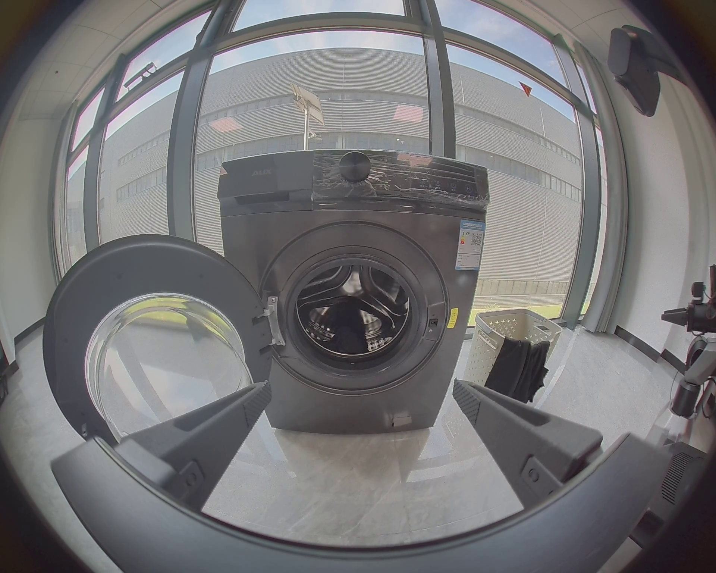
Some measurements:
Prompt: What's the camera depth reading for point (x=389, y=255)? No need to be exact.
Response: 16 inches.

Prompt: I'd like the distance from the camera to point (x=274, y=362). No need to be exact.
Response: 19 inches.

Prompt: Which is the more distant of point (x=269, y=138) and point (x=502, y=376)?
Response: Point (x=269, y=138).

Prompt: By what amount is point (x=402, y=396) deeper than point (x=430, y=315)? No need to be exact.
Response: 3 inches.

